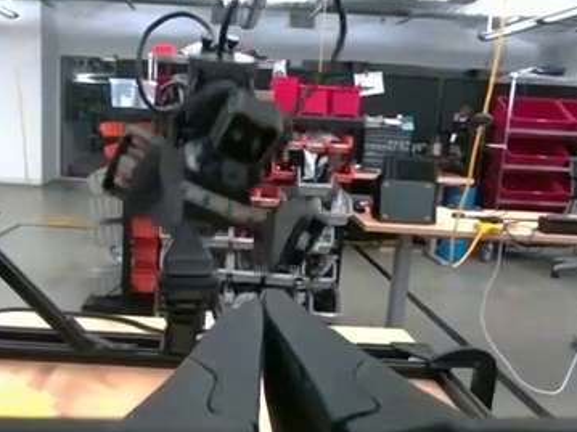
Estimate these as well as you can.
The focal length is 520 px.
> Compute the depth of pixel <60, 31> in camera coordinates. Round it.
5.1 m.
> I need the actual distance from pixel <124, 167> to pixel <28, 110>, not the on-screen one. Round it.
5.4 m.
> For the log: distance between pixel <568, 386> and pixel <254, 130>? Round it.
3.1 m.
